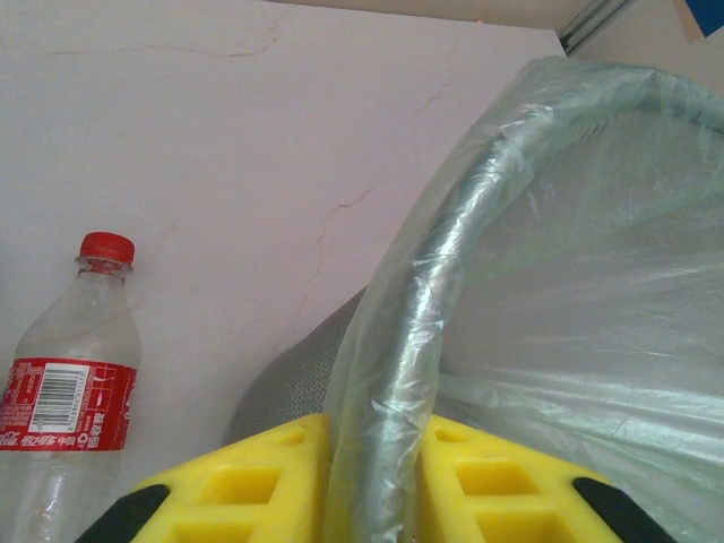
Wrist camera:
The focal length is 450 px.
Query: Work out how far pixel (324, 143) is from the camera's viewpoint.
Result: about 16.5 in
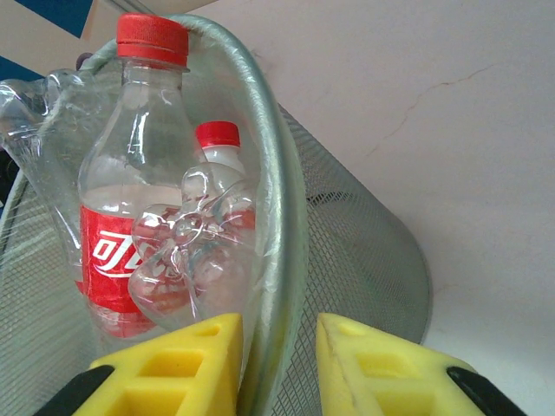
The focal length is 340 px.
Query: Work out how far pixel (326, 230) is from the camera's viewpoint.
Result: about 6.5 in
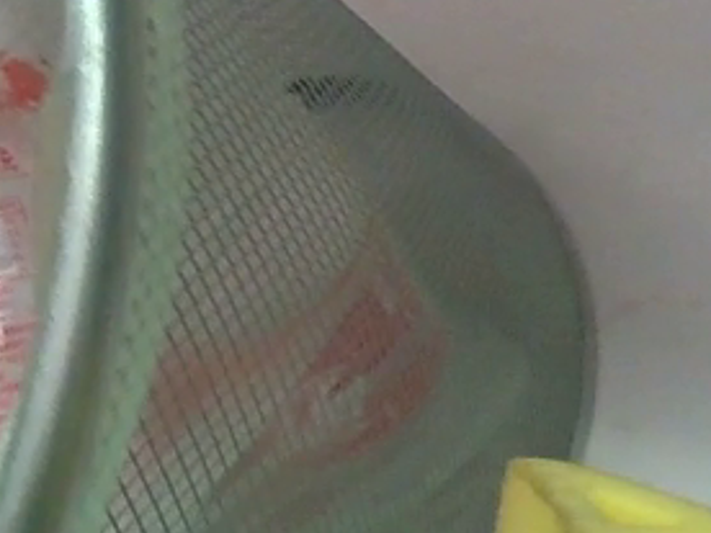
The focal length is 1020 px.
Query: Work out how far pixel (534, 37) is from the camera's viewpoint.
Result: about 15.3 in
